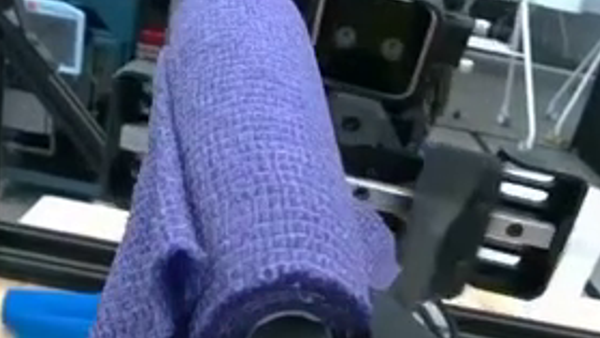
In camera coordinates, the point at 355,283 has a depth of 9 cm.
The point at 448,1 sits 26 cm from the camera.
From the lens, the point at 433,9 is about 25 cm away.
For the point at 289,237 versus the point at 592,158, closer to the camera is the point at 289,237.
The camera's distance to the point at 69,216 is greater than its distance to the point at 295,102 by 61 cm.
